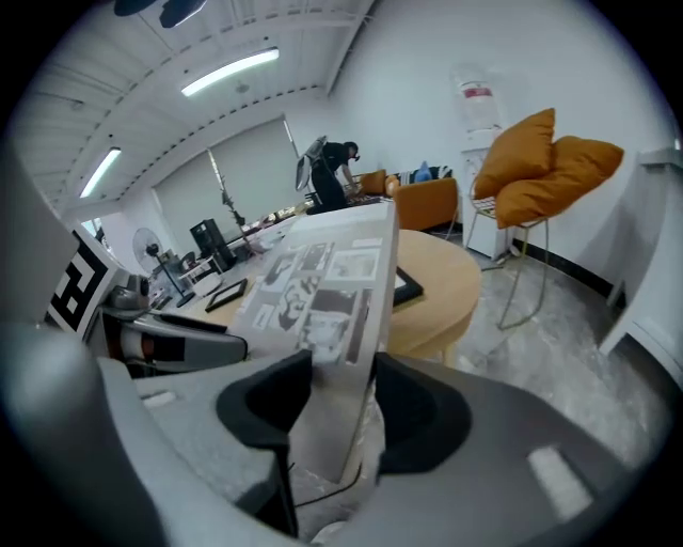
[request] Which of the point at x=400, y=135 and the book near x=320, y=283 is at the greater distance from the camera? Return JSON.
[reply] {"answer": "point at x=400, y=135"}
[request] Which of the point at x=331, y=369 and the point at x=220, y=287 is at the greater distance from the camera? Return JSON.
[reply] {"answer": "point at x=220, y=287"}
[request] Which of the point at x=305, y=331 and the point at x=232, y=176 is at the greater distance from the camera? Return JSON.
[reply] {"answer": "point at x=232, y=176"}
[request] Which of the point at x=413, y=136 and the point at x=354, y=291 is at the greater distance from the camera? Return JSON.
[reply] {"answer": "point at x=413, y=136"}
[request] what is distance between the point at x=413, y=136 and the point at x=400, y=135
[centimetres] Return JSON.
[reply] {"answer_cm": 23.9}
[request] I need the actual distance from the point at x=232, y=176 to the book near x=320, y=283, not the on-screen one. [centimetres] Return JSON.
[reply] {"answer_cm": 422.5}
[request] Please compute the straight-line distance between the point at x=354, y=291 and the point at x=331, y=369. [centimetres] Return JSON.
[reply] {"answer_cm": 5.7}
